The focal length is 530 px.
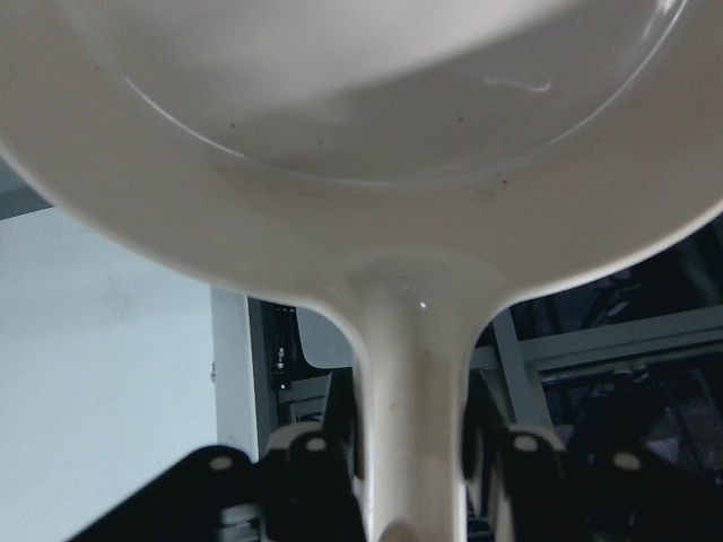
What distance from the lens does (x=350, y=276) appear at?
0.153m

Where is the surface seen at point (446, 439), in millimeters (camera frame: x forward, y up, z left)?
(136, -44, -20)

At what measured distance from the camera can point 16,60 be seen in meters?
0.133

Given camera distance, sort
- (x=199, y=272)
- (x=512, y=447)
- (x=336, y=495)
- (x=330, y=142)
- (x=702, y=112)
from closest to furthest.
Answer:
(x=336, y=495) < (x=512, y=447) < (x=199, y=272) < (x=702, y=112) < (x=330, y=142)

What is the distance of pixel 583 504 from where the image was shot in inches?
3.33

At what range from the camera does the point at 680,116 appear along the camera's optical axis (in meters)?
0.159

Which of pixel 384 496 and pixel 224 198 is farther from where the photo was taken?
pixel 224 198

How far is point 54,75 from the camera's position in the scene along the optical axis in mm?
144

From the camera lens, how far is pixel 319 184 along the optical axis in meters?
0.183

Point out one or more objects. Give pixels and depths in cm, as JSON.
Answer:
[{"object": "pan", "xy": [373, 137], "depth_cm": 18.3}]

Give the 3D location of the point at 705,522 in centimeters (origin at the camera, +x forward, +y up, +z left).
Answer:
(8.6, -4.1, -5.5)

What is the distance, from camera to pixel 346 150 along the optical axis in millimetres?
183

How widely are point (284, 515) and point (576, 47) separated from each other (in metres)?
0.170

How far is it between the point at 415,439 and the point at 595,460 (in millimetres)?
45

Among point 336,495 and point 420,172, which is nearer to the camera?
point 336,495

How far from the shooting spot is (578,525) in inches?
3.07

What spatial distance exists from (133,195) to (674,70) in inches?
6.63

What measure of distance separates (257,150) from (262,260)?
5.3 cm
